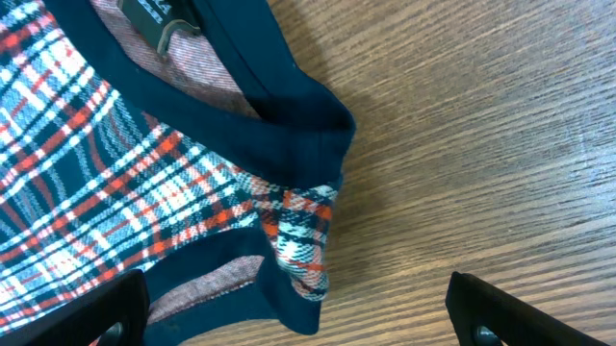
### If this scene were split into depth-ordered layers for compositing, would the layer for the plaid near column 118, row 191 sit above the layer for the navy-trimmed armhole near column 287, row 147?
no

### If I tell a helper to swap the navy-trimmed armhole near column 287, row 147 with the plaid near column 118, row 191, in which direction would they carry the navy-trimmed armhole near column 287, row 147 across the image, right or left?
left

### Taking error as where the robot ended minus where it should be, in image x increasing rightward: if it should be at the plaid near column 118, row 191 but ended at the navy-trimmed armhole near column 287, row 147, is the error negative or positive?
positive

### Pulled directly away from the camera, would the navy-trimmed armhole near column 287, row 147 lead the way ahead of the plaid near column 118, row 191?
no

